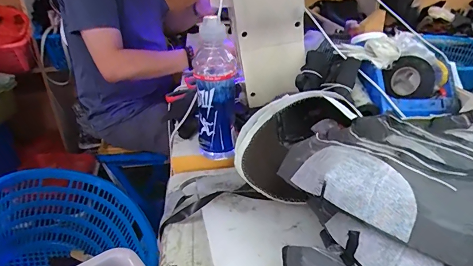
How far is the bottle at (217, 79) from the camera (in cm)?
59.7
